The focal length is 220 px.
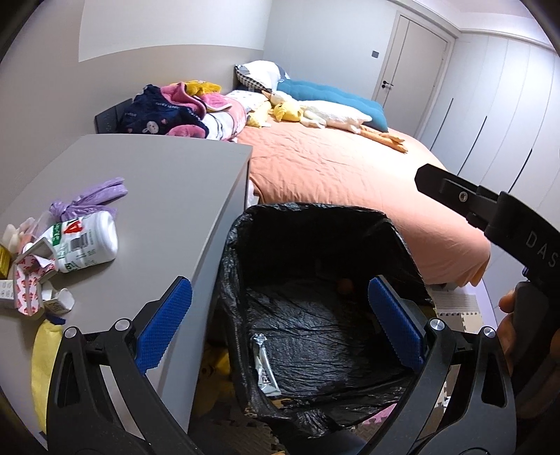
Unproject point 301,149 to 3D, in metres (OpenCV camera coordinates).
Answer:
(0.100, -0.379, 1.061)

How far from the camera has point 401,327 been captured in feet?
0.235

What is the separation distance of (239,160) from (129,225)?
0.206m

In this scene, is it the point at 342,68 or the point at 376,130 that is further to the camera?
the point at 342,68

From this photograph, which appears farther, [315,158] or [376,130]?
[376,130]

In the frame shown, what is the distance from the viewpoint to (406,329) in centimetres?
6.8

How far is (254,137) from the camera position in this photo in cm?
107.5

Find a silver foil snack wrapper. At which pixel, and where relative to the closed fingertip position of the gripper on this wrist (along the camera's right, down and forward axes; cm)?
(264, 368), offset (-3.3, 25.3, 23.0)

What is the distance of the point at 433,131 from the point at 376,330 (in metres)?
3.078

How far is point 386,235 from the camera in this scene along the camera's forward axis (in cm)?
42.3

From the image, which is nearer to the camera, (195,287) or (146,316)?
(146,316)

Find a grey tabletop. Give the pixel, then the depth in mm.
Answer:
(168,182), 281 mm

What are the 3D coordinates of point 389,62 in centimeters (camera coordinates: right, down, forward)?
(142.6, -213.8, 200.5)

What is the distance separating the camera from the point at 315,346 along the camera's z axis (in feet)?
1.383

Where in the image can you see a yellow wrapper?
(42,357)

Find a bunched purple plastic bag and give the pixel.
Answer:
(88, 200)

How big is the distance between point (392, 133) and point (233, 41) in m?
1.594

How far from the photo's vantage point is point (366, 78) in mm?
2233

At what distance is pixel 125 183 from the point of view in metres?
0.263

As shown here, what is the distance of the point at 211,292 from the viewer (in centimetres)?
29.3

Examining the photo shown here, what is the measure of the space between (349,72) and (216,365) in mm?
3152

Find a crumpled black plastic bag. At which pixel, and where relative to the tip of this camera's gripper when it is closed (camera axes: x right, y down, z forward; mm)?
[315,228], offset (73, -25, 331)
